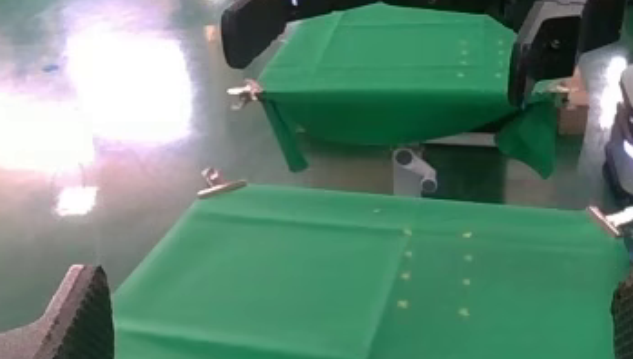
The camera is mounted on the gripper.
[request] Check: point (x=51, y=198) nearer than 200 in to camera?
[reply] Yes.
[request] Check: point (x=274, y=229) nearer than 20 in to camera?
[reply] No.
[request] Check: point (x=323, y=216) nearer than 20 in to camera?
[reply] No.
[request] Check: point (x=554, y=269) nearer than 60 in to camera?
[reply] Yes.
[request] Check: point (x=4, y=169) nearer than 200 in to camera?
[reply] Yes.
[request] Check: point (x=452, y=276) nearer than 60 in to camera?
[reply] Yes.
